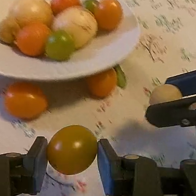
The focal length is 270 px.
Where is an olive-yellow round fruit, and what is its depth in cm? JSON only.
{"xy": [71, 149], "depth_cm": 14.1}
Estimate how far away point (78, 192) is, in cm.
18.9
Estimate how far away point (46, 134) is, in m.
0.23
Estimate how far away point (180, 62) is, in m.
0.30
